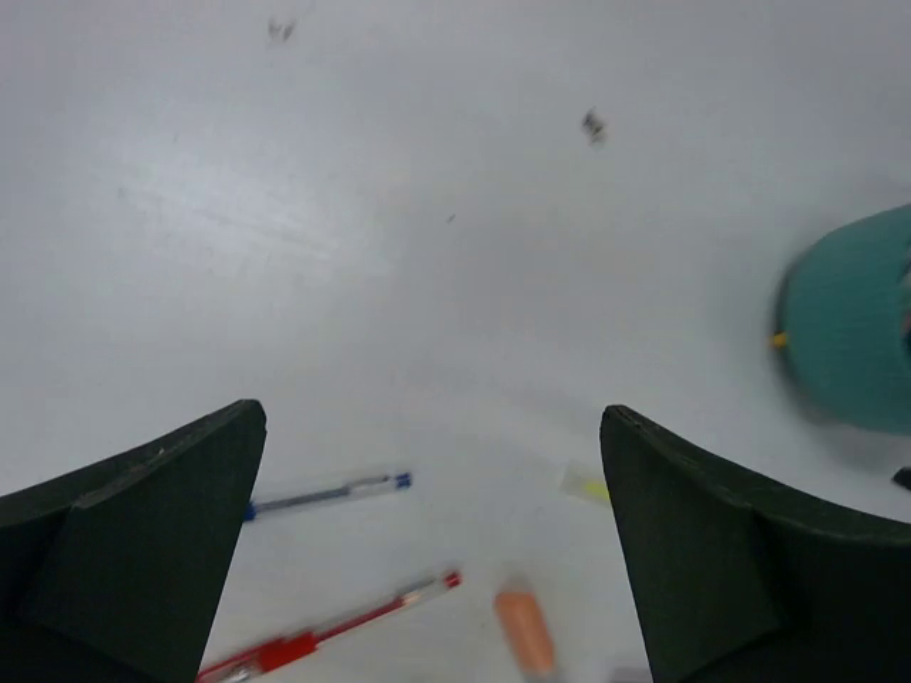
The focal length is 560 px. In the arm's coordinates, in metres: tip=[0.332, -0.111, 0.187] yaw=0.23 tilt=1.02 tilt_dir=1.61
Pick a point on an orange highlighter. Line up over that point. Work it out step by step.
Orange highlighter: pixel (517, 608)
Where the gripper would land: (350, 411)
Error right in the image ≈ 0.094 m
Error up in the image ≈ -0.110 m
Image right, in the arm's axes = (cos(yaw), sin(yaw)) = (cos(0.23), sin(0.23)) = (0.974, 0.228)
Image up, in the arm's axes = (-sin(yaw), cos(yaw)) = (-0.228, 0.974)
Move = error right × image right + error up × image up = 0.094 × (0.974, 0.228) + (-0.110) × (-0.228, 0.974) = (0.117, -0.086) m
Target = tip + move = (0.332, -0.111) + (0.117, -0.086) = (0.449, -0.197) m
Distance to move = √(0.117² + (-0.086)²) = 0.145 m
Lined up to begin with (within 0.02 m)? 0.145 ≥ 0.02, so no
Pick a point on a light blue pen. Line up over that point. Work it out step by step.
Light blue pen: pixel (377, 484)
Where the gripper would land: (350, 411)
Error right in the image ≈ 0.016 m
Error up in the image ≈ -0.041 m
Image right, in the arm's axes = (cos(yaw), sin(yaw)) = (cos(0.23), sin(0.23)) = (0.974, 0.228)
Image up, in the arm's axes = (-sin(yaw), cos(yaw)) = (-0.228, 0.974)
Move = error right × image right + error up × image up = 0.016 × (0.974, 0.228) + (-0.041) × (-0.228, 0.974) = (0.025, -0.036) m
Target = tip + move = (0.332, -0.111) + (0.025, -0.036) = (0.357, -0.147) m
Distance to move = √(0.025² + (-0.036)²) = 0.044 m
Lined up to begin with (within 0.02 m)? 0.044 ≥ 0.02, so no
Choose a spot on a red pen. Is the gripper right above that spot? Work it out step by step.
Red pen: pixel (271, 655)
Where the gripper would land: (350, 411)
Error right in the image ≈ -0.038 m
Error up in the image ≈ -0.127 m
Image right, in the arm's axes = (cos(yaw), sin(yaw)) = (cos(0.23), sin(0.23)) = (0.974, 0.228)
Image up, in the arm's axes = (-sin(yaw), cos(yaw)) = (-0.228, 0.974)
Move = error right × image right + error up × image up = -0.038 × (0.974, 0.228) + (-0.127) × (-0.228, 0.974) = (-0.008, -0.132) m
Target = tip + move = (0.332, -0.111) + (-0.008, -0.132) = (0.324, -0.243) m
Distance to move = √((-0.008)² + (-0.132)²) = 0.132 m
Lined up (within 0.02 m)? 0.132 ≥ 0.02, so no
